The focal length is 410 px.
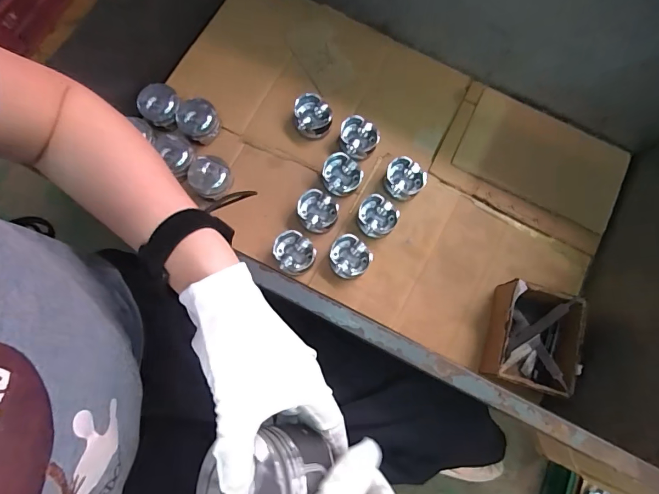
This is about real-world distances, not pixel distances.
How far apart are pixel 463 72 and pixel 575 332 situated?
63.9cm

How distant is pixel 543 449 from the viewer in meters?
0.908

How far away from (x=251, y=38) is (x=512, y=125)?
2.128 feet

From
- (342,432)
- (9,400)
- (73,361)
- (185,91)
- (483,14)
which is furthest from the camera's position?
(185,91)

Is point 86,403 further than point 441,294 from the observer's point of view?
No

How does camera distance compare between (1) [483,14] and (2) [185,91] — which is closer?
(1) [483,14]

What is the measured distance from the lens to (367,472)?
254 mm

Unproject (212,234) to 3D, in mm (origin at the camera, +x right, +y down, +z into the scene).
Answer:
(-81, -8, 286)

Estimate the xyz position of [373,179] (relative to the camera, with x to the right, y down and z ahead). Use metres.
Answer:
(0.101, -0.151, 0.906)

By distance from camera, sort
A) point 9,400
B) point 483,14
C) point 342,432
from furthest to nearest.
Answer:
point 483,14 → point 342,432 → point 9,400

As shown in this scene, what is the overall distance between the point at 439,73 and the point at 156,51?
883mm

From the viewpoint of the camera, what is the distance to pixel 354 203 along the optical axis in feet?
2.929

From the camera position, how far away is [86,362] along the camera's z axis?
256 millimetres

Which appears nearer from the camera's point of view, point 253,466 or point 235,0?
point 253,466

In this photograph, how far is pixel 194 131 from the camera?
2.850ft

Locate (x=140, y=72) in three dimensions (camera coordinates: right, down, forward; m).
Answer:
(-0.598, -0.557, 1.340)

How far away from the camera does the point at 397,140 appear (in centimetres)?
93.4

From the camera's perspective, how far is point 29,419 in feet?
0.688

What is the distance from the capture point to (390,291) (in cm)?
84.0

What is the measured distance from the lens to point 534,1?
28.75 inches

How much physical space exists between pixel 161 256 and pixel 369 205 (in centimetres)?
62.6

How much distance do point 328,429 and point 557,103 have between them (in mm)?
930

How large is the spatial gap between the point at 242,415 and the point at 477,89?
94.7 cm
